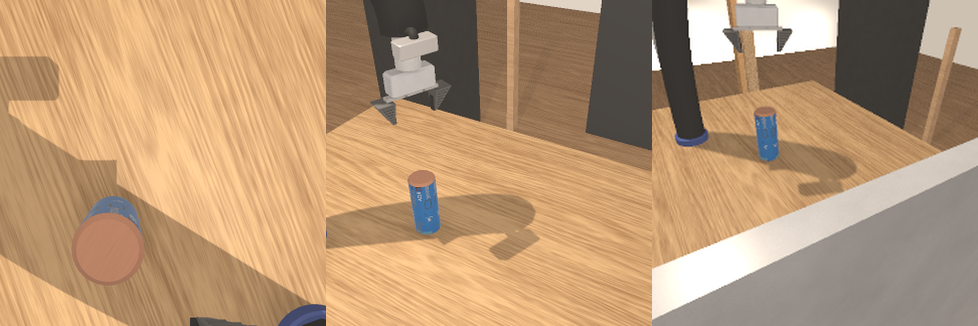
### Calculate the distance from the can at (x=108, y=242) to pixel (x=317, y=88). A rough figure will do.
~29cm

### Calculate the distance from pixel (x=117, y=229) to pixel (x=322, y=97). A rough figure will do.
~28cm

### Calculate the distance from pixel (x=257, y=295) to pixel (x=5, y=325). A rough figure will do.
~27cm

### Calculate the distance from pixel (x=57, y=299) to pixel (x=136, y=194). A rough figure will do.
~14cm

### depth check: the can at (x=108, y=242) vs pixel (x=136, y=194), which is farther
I'd go with pixel (x=136, y=194).

